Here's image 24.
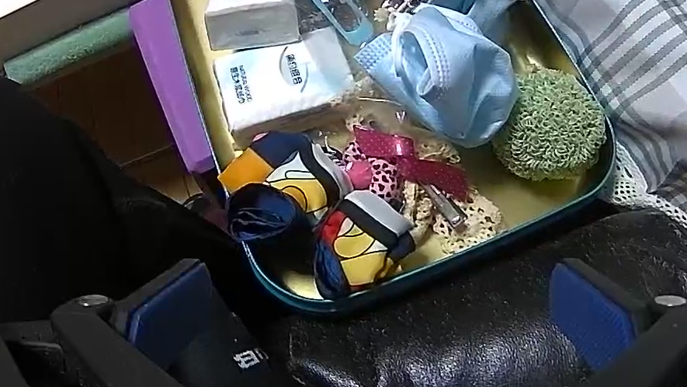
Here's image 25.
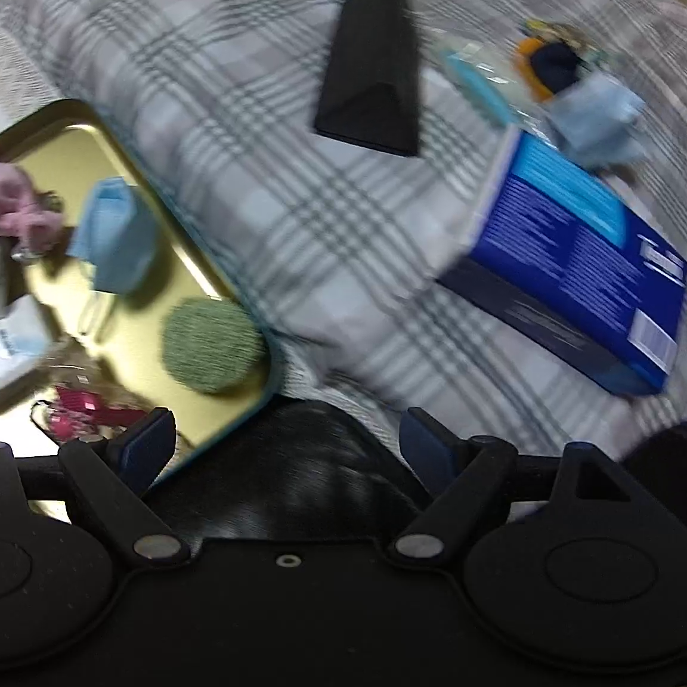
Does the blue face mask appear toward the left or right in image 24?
Right.
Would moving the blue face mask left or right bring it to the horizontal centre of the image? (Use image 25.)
Right.
